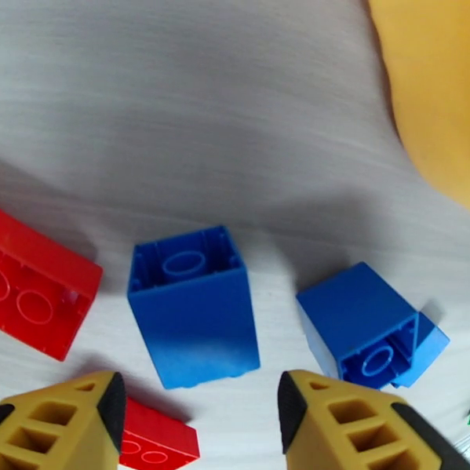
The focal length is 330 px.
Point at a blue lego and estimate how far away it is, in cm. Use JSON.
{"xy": [194, 307], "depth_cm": 8.3}
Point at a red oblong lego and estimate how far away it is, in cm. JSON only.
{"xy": [5, 283], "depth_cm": 8.6}
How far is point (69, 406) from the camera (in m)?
0.069
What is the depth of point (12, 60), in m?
0.081
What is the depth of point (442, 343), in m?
0.134
